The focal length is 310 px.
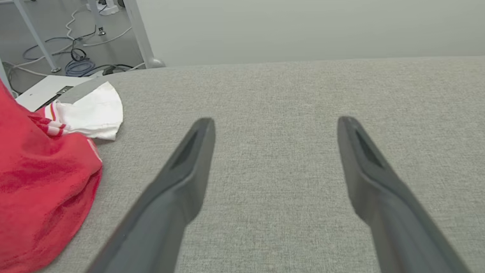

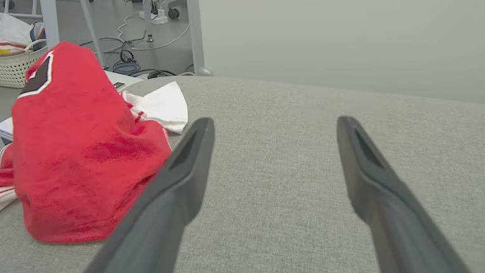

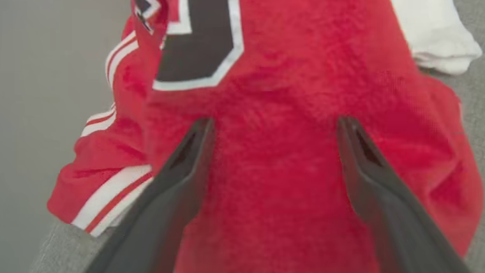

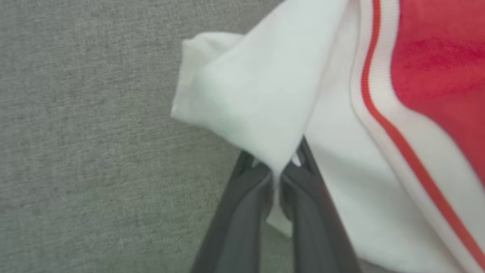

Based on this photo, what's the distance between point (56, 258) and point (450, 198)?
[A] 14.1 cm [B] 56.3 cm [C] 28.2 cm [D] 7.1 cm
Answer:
A
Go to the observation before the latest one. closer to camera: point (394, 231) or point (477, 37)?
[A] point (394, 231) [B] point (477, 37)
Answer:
A
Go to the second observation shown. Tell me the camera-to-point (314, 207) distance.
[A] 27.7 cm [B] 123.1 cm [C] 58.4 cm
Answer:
A
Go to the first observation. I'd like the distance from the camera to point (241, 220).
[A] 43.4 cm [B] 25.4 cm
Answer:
B
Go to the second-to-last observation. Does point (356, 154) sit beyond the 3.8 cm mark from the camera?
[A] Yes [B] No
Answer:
A
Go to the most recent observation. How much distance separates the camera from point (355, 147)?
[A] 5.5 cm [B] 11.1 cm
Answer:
B
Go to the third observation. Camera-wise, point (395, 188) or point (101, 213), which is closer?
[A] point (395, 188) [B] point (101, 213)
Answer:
A
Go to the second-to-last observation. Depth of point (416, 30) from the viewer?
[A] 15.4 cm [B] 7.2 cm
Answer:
A
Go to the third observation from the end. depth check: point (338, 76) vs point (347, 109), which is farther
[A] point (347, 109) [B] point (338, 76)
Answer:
B
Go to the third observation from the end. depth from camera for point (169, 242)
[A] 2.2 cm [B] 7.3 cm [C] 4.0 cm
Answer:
B
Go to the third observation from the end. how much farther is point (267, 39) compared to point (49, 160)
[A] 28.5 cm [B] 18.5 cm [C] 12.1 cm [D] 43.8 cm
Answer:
D
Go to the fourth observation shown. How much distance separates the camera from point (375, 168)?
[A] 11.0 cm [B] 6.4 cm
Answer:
A
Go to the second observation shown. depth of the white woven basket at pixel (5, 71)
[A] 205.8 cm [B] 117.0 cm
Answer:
B
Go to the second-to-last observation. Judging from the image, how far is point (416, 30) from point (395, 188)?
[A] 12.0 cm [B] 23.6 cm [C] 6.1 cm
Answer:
A
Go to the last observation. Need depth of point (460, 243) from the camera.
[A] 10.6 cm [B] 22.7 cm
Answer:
A
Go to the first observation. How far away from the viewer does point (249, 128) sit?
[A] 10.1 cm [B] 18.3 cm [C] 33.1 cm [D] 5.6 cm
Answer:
C
